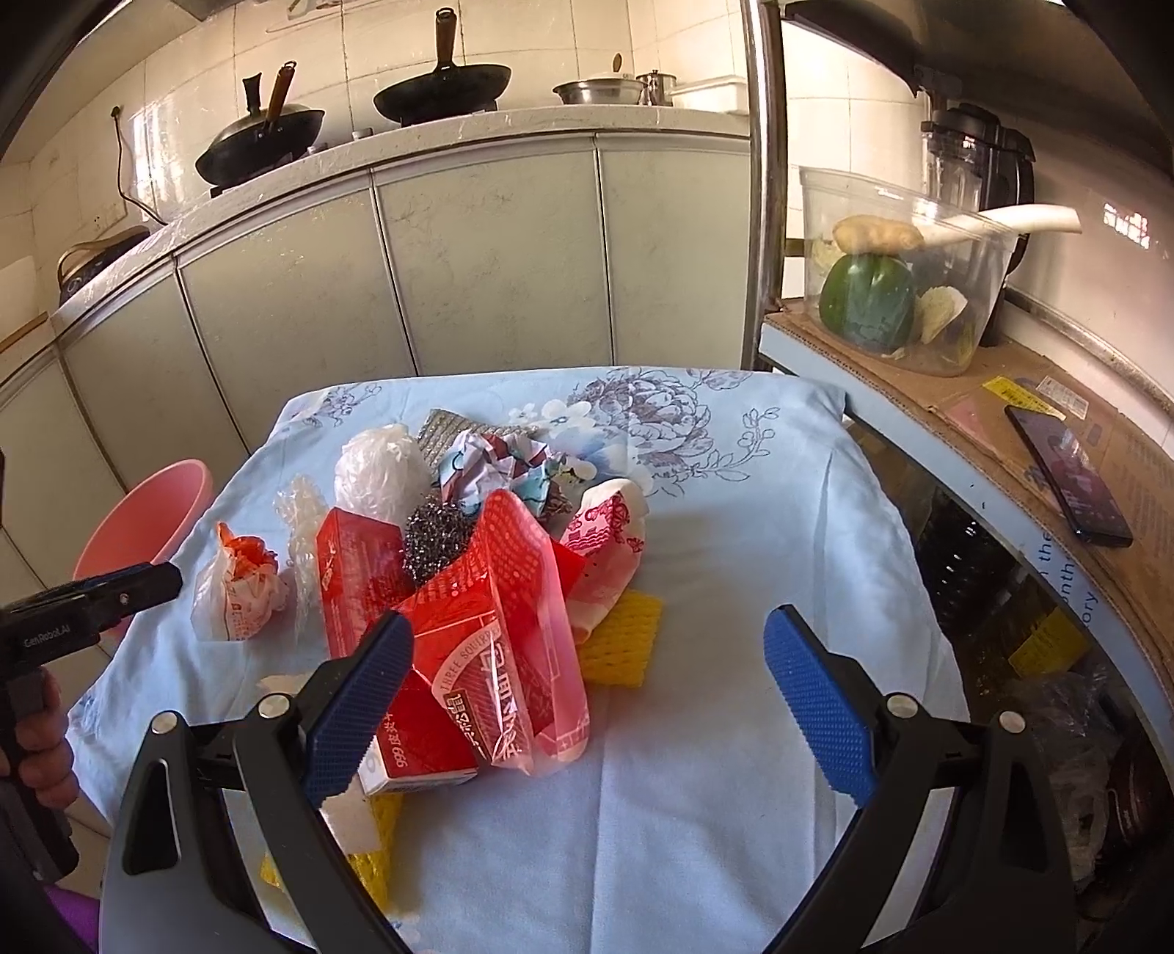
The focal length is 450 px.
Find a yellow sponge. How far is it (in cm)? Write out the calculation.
Pixel: (617, 654)
Opposite edges: (593, 631), (652, 648)
Span in the image = √((652 - 593)² + (648 - 631)²) = 61 px
Actual span ≈ 2.6 cm
Distance from the camera = focal length · actual span / span in the image = 450 · 2.6 / 61 = 19.2 cm
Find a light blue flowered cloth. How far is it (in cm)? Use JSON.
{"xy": [695, 823], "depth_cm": 13.2}
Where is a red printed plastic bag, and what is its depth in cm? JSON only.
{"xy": [495, 647], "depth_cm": 14.7}
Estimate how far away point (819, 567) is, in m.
0.220
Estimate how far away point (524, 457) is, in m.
0.243
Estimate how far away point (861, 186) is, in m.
0.256
